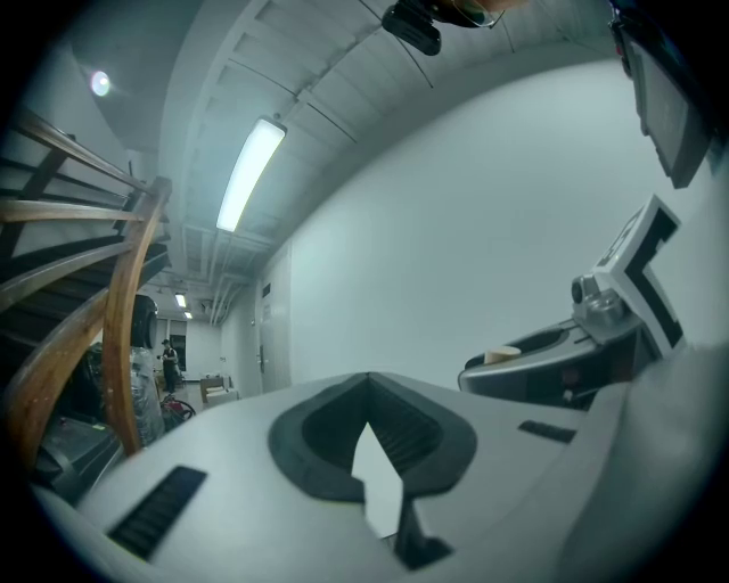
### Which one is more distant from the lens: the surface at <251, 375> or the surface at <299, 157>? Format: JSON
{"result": "surface at <251, 375>"}

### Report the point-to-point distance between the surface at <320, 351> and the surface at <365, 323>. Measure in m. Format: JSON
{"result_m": 0.387}

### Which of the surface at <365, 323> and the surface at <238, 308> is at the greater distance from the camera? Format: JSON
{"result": "surface at <238, 308>"}

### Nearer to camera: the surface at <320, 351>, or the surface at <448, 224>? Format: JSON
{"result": "surface at <448, 224>"}

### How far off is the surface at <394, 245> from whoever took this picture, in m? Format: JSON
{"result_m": 0.729}

